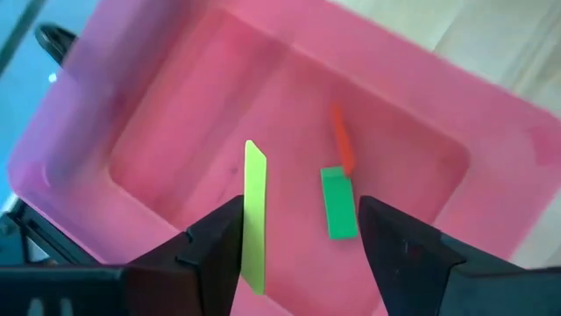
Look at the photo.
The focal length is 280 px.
Of the two sideways gaps around the pink bin located at (194, 75), is the gap to the left border the larger one? no
Would shoving the pink bin located at (194, 75) rightward bring it closer to the middle of the picture? yes
